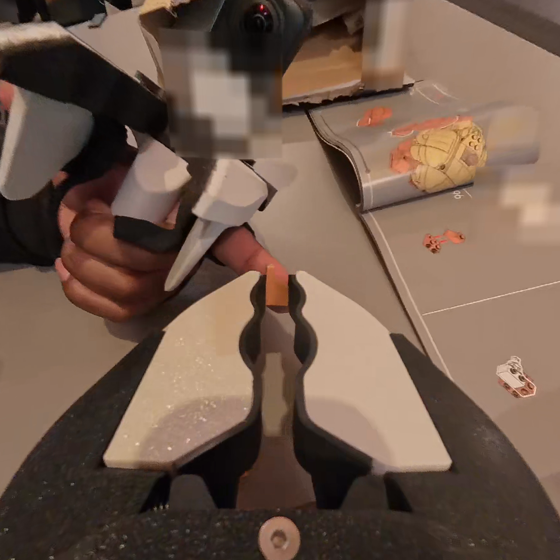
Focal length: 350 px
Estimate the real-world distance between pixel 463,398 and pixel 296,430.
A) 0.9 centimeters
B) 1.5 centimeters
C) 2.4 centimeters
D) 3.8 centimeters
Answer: D) 3.8 centimeters
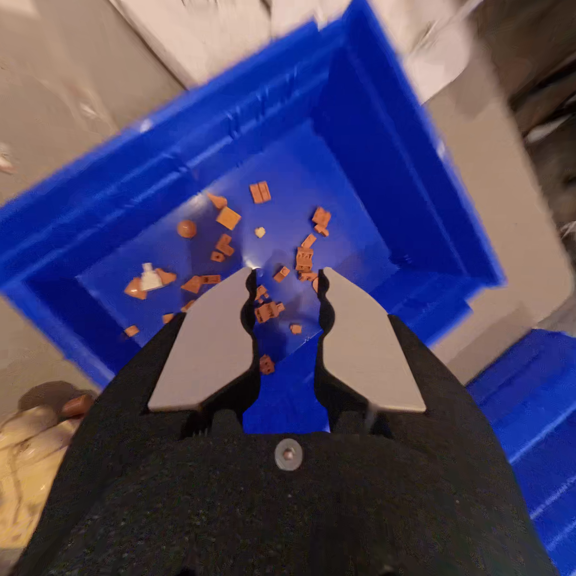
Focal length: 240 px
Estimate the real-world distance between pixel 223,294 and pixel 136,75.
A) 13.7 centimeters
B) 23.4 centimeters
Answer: B) 23.4 centimeters
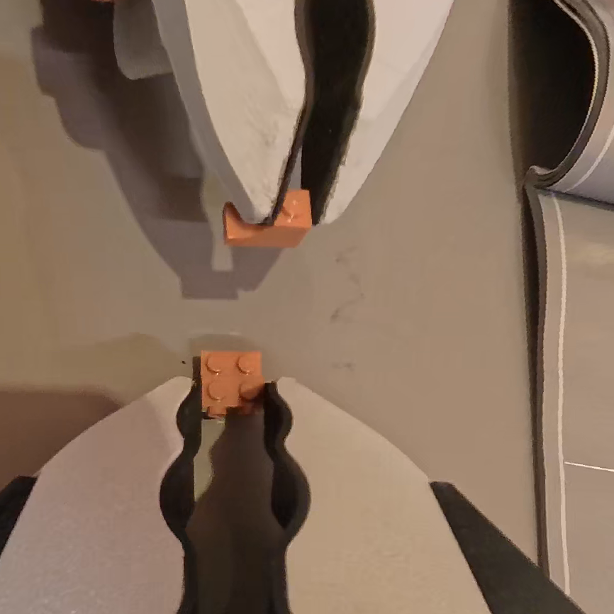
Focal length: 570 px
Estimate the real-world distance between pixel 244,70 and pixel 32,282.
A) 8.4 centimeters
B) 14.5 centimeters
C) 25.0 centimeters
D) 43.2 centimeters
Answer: A) 8.4 centimeters
